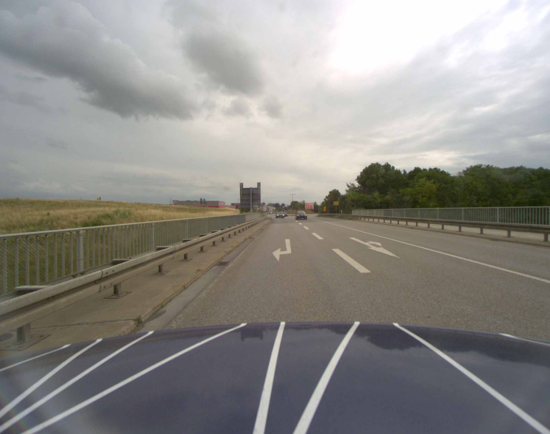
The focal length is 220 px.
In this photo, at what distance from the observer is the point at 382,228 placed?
15393mm

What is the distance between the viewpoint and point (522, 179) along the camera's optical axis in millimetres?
38339

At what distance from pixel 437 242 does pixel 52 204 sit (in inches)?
2690

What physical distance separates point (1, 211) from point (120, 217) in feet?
72.0

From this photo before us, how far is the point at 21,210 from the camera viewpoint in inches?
1698

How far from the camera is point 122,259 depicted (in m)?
5.33

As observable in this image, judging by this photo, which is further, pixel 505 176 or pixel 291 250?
pixel 505 176

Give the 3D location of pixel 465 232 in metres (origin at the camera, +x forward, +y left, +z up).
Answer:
(11.81, -10.61, -0.84)

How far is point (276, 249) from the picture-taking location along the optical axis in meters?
9.37

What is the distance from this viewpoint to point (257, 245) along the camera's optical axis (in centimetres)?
1063

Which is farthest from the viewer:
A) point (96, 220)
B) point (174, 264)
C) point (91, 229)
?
point (96, 220)

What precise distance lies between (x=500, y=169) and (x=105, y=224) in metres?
68.4

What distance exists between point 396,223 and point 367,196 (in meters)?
28.5

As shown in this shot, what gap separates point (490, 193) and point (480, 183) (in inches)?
366

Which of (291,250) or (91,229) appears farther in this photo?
(91,229)

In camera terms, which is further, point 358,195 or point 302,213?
point 358,195

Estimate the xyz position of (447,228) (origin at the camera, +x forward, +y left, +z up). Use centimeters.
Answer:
(1350, -1099, -76)

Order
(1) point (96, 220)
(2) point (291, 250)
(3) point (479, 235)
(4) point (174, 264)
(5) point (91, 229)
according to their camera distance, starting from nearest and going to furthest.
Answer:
1. (4) point (174, 264)
2. (2) point (291, 250)
3. (3) point (479, 235)
4. (5) point (91, 229)
5. (1) point (96, 220)

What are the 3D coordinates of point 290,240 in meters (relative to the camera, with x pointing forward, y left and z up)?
(11.33, -0.80, -1.21)

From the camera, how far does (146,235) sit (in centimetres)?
625

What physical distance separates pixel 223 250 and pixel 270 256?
209 centimetres

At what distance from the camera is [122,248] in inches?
209

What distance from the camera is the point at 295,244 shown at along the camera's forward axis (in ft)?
32.6
